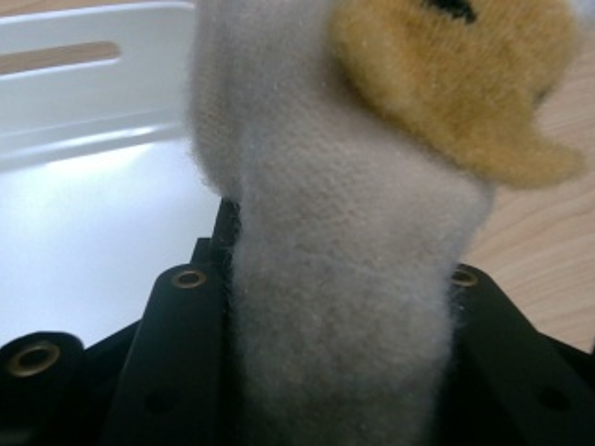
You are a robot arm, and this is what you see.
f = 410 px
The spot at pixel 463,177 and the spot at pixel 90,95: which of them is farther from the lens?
The spot at pixel 90,95
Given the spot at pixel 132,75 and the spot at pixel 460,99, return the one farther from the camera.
The spot at pixel 132,75
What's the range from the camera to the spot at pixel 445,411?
2.6 in
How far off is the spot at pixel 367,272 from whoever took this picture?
2.4 in
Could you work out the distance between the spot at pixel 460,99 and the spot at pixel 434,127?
0.2 in
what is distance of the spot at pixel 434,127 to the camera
2.4 in
